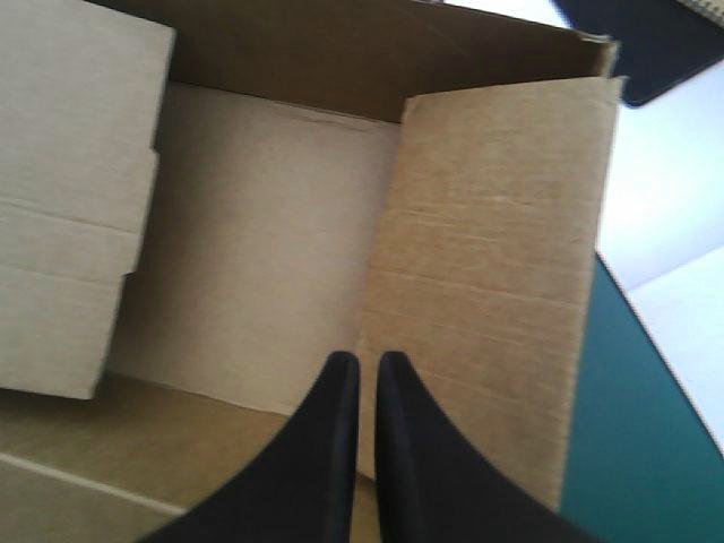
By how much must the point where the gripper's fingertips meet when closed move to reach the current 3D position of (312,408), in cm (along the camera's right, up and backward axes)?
(-0.9, 0.5, 3.0)

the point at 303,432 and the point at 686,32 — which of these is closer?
the point at 303,432

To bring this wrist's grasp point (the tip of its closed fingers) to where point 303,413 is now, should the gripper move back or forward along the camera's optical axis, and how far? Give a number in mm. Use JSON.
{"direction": "back", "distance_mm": 31}

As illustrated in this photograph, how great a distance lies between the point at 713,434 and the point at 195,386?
281 millimetres

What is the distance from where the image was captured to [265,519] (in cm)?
6.3

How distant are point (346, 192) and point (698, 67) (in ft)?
0.696

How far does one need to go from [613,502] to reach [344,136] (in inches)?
9.58

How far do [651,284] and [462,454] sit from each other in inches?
10.54

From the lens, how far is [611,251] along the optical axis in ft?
1.019

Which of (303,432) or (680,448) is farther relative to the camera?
(680,448)

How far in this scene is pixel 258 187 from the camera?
329 mm

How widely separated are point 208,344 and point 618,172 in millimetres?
251

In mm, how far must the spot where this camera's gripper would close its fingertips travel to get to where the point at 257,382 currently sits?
207

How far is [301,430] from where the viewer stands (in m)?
0.086

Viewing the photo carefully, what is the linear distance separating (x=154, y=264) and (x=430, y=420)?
275mm

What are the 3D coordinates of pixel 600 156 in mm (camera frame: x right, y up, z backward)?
(80, 30, -187)

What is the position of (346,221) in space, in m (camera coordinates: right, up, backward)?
(-0.008, 0.014, -0.321)

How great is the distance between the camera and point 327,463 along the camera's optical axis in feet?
0.252

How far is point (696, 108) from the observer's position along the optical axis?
0.317 meters

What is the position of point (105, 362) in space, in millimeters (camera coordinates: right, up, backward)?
(-147, -68, -324)

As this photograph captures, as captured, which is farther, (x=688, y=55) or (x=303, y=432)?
(x=688, y=55)

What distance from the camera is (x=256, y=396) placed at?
31.5cm

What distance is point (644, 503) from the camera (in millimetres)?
288

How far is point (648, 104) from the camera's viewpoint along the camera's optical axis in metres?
0.319

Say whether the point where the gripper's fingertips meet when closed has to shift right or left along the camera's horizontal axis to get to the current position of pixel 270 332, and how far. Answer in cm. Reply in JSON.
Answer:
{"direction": "left", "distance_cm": 5.2}
